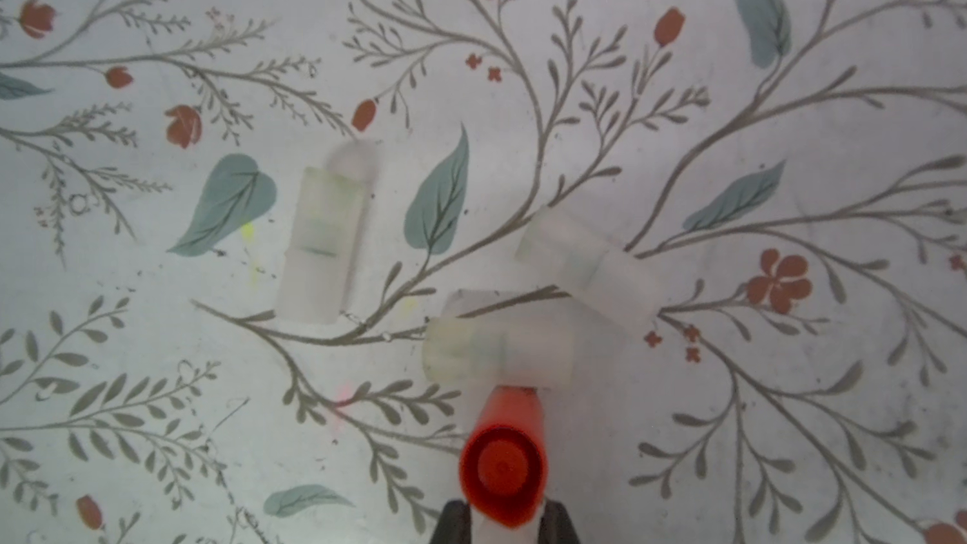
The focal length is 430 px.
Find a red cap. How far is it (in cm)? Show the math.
Pixel: (504, 464)
Opposite edges: (460, 457), (546, 457)
Span in pixels = 546 - 460 = 86 px
Physical span ≈ 1.6 cm
Depth = focal length * physical span / span in pixels = 430 * 1.6 / 86 = 8.0 cm
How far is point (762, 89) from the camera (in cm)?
11.3
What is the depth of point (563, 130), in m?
0.12
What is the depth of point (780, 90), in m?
0.11
